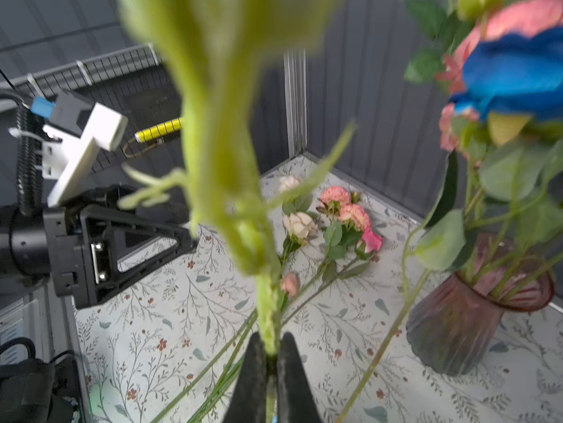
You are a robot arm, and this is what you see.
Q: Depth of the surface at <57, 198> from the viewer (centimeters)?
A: 18.9
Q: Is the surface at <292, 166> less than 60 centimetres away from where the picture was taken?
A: No.
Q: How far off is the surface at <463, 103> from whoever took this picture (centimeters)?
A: 15.2
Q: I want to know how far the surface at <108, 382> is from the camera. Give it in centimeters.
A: 45.9
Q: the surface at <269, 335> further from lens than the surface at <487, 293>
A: No.
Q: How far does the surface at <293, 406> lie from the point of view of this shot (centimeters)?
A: 6.4
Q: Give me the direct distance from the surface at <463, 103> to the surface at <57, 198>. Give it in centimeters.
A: 27.9
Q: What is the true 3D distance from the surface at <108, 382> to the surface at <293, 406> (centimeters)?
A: 55.2
